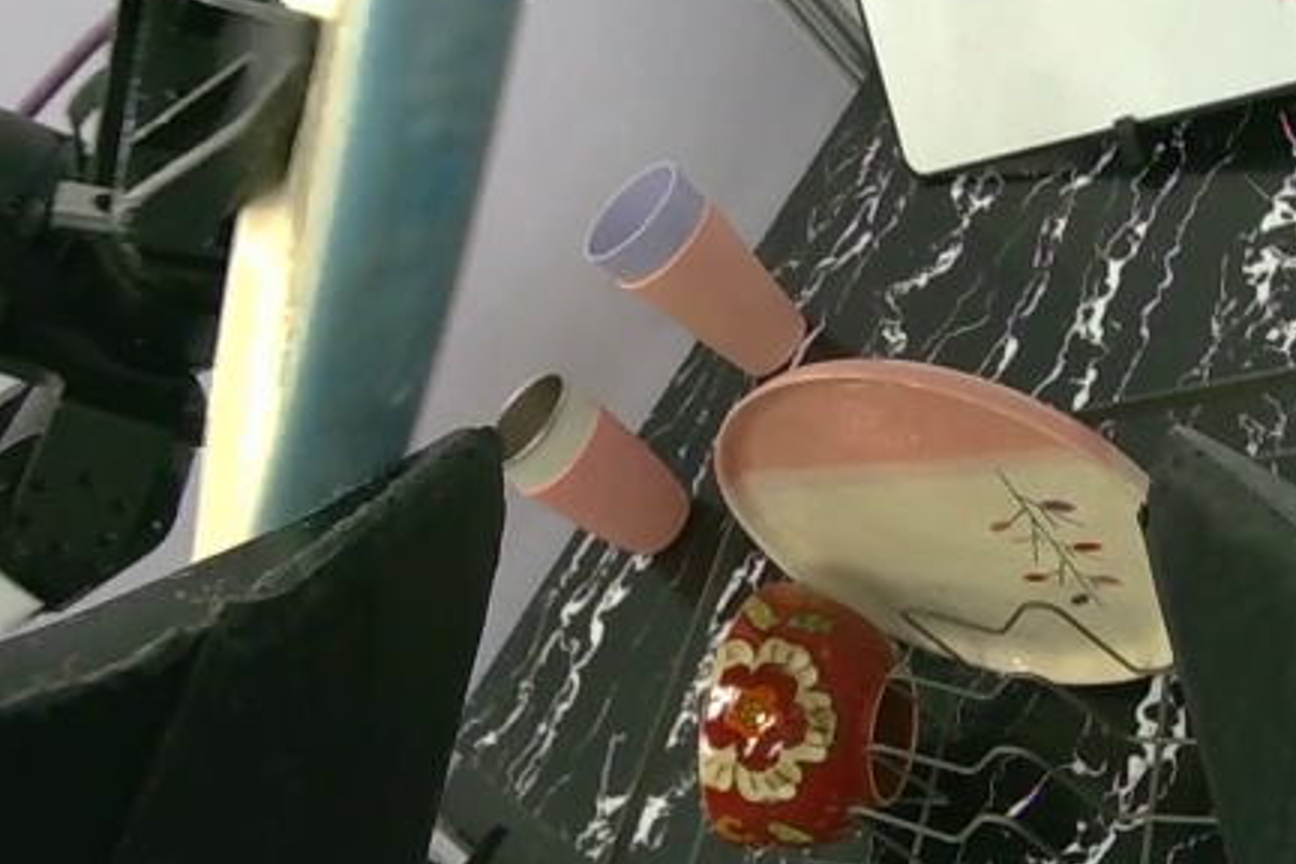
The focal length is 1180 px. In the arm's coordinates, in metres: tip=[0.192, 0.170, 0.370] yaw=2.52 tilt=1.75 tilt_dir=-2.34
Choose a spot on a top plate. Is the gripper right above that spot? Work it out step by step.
Top plate: at (922, 493)
Where the gripper would land: below the picture
Error right in the picture: about -0.118 m
Error up in the picture: about 0.223 m
Picture right, in the arm's axes = (cos(yaw), sin(yaw)) = (cos(2.52), sin(2.52)) = (-0.813, 0.582)
Picture up, in the arm's axes = (-sin(yaw), cos(yaw)) = (-0.582, -0.813)
Move = error right * picture right + error up * picture up = -0.118 * (-0.813, 0.582) + 0.223 * (-0.582, -0.813) = (-0.034, -0.250) m
New position = tip + move = (0.192, 0.170) + (-0.034, -0.250) = (0.158, -0.080) m
Length of the move = sqrt((-0.034)^2 + (-0.250)^2) = 0.252 m
Lined up (within 0.02 m)? 0.252 >= 0.02, so no
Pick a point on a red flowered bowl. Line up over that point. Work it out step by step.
Red flowered bowl: at (802, 697)
Where the gripper would land: below the picture
Error right in the picture: about -0.201 m
Error up in the picture: about 0.179 m
Picture right, in the arm's axes = (cos(yaw), sin(yaw)) = (cos(2.52), sin(2.52)) = (-0.813, 0.582)
Picture up, in the arm's axes = (-sin(yaw), cos(yaw)) = (-0.582, -0.813)
Move = error right * picture right + error up * picture up = -0.201 * (-0.813, 0.582) + 0.179 * (-0.582, -0.813) = (0.059, -0.263) m
New position = tip + move = (0.192, 0.170) + (0.059, -0.263) = (0.251, -0.093) m
Length of the move = sqrt(0.059^2 + (-0.263)^2) = 0.270 m
Lined up already (within 0.02 m)? 0.270 >= 0.02, so no
